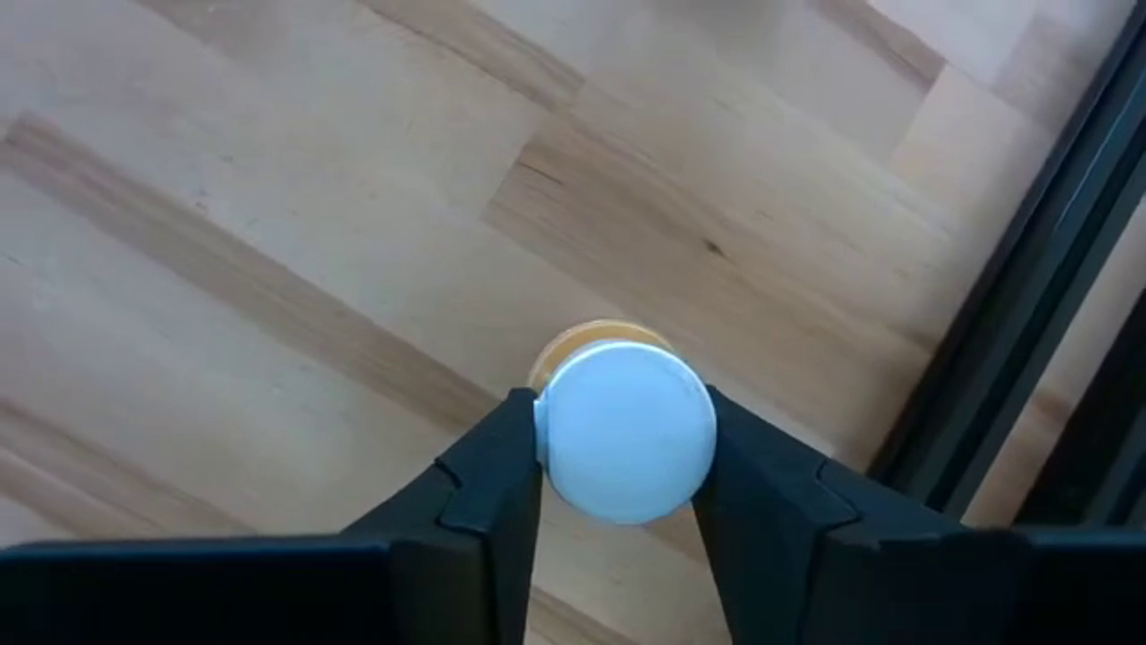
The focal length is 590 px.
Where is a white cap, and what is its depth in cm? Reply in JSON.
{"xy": [622, 412], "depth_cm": 8.5}
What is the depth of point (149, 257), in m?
0.17
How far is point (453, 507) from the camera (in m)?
0.06
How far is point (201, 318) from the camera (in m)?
0.17
